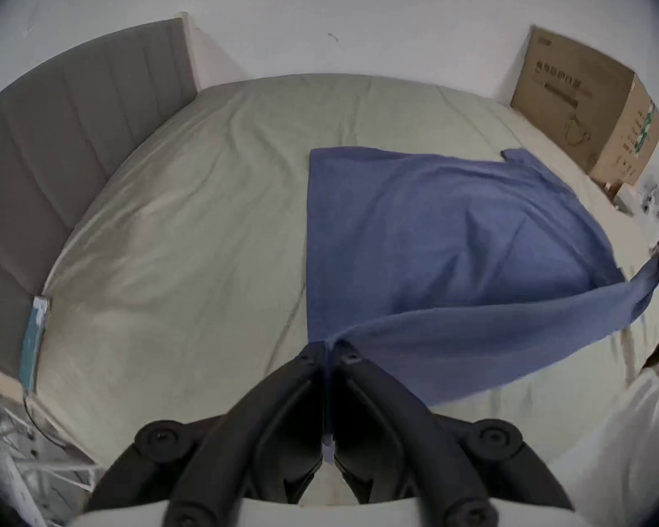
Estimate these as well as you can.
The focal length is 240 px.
- does the surface at x=264, y=289 sit closer to the lens than the surface at x=207, y=144 does
Return a boolean.
- true
- Which is farther from the spot the photo was taken from, the surface at x=367, y=302 or the surface at x=161, y=231?
- It's the surface at x=161, y=231.
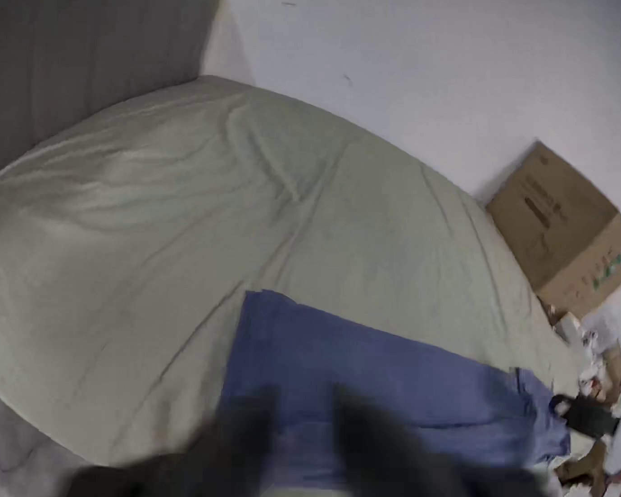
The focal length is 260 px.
- does the surface at x=491, y=144 sit closer to the lens than the surface at x=268, y=376 does
Return a boolean.
- false
- Which is farther from the spot the photo was taken from, the surface at x=441, y=353 or the surface at x=232, y=111?
- It's the surface at x=232, y=111.
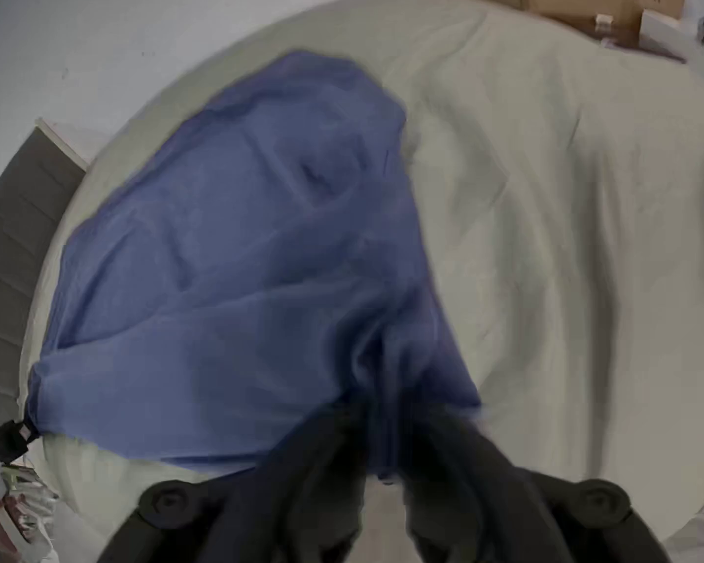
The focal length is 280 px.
- does the surface at x=583, y=429 sit closer to the lens than the surface at x=421, y=73 does
Return a boolean.
- true
- Which is farther from the spot the photo was taken from, the surface at x=174, y=112 or the surface at x=335, y=267?
- It's the surface at x=174, y=112.
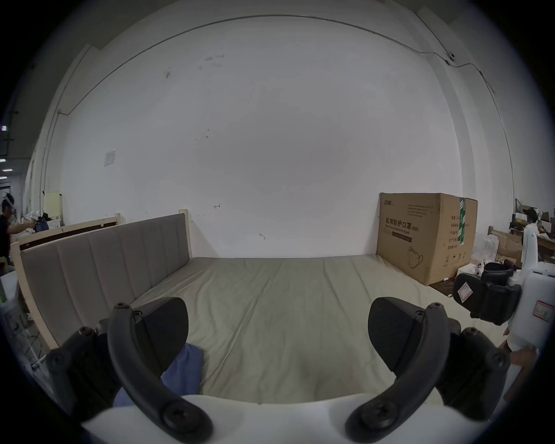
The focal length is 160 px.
- Which is farther from the spot the photo was taken from, the surface at x=251, y=235 or the surface at x=138, y=231?
- It's the surface at x=251, y=235.
